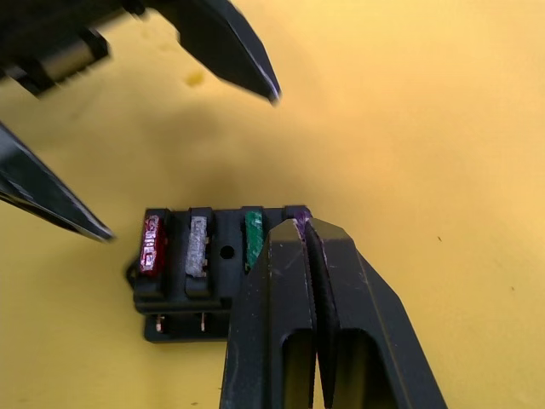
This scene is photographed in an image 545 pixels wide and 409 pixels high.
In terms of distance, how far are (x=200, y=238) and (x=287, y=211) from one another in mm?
34

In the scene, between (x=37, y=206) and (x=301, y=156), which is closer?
(x=37, y=206)

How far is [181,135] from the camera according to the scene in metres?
0.162

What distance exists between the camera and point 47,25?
0.383 ft

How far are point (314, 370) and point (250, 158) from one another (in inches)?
4.23

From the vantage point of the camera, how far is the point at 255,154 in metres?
0.156

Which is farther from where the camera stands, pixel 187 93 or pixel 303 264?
pixel 187 93

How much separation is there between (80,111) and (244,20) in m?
0.097

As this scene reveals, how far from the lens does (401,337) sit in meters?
0.060

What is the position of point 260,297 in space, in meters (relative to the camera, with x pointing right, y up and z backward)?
(-0.003, -0.019, -0.066)

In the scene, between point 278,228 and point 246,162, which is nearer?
point 278,228

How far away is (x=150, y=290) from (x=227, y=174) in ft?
0.197

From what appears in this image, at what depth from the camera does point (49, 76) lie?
12.8cm

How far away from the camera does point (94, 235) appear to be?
96mm

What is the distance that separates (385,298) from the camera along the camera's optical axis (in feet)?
0.216

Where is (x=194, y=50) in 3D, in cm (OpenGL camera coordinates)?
(-3.5, 6.7, -14.9)

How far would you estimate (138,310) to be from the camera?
0.120 meters

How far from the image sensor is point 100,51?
0.450 ft

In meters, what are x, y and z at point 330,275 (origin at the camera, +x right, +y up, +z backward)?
(0.012, -0.015, -0.068)

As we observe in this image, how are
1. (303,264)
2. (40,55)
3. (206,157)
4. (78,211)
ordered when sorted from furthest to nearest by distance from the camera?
(206,157) > (40,55) > (78,211) > (303,264)

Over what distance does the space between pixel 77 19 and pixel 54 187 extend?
7.1 cm

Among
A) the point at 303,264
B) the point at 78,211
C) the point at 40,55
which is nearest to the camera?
the point at 303,264
